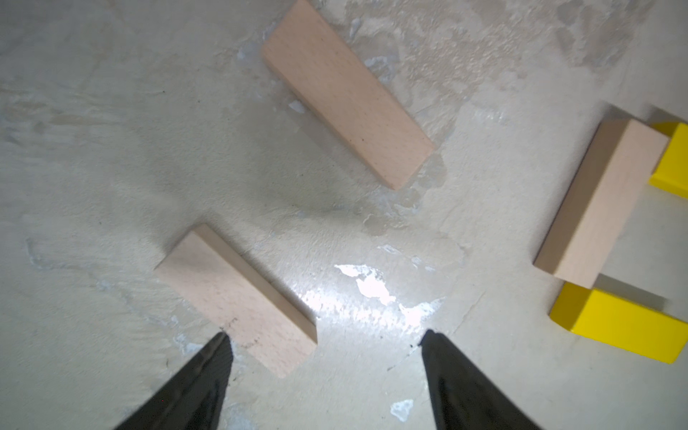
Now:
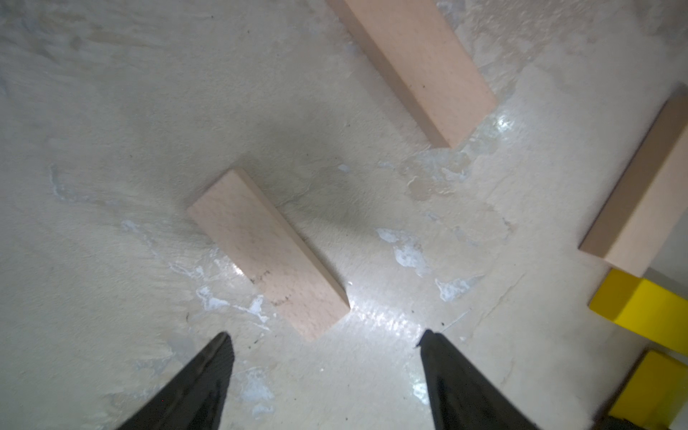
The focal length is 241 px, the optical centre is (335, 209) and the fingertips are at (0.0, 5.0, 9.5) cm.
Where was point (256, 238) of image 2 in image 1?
[221, 290]
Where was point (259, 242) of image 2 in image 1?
[224, 293]
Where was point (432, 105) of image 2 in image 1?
[373, 155]
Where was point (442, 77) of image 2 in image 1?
[379, 129]
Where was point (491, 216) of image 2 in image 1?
[446, 243]
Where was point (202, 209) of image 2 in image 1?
[168, 269]
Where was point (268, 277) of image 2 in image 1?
[236, 323]
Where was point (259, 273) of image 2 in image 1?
[228, 321]
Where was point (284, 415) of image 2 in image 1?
out of view
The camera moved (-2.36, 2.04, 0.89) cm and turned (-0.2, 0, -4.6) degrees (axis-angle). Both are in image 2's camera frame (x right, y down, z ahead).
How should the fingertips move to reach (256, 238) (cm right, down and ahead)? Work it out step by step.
Same point in image 1: (221, 290)
Lens distortion: small, but non-square pixels can throw off triangulation
Estimated depth ≈ 11.6 cm
Right of the camera = (x - centre x) × depth / focal length = (256 - 335) × 11.6 / 241 = -3.8 cm
Down from the camera = (y - centre y) × depth / focal length = (238 - 209) × 11.6 / 241 = 1.4 cm
From the fingertips = (right, down, depth) - fingertips = (-3.8, 1.4, 11.6) - (0.0, 5.0, 9.5) = (-3.8, -3.6, 2.1) cm
Between the fingers? no
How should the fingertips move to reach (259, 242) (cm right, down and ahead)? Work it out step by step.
Same point in image 1: (224, 293)
Lens distortion: small, but non-square pixels can throw off triangulation
Estimated depth ≈ 11.6 cm
Right of the camera = (x - centre x) × depth / focal length = (259 - 335) × 11.6 / 241 = -3.7 cm
Down from the camera = (y - centre y) × depth / focal length = (242 - 209) × 11.6 / 241 = 1.6 cm
From the fingertips = (right, down, depth) - fingertips = (-3.7, 1.6, 11.6) - (0.0, 5.0, 9.5) = (-3.7, -3.4, 2.1) cm
Between the fingers? no
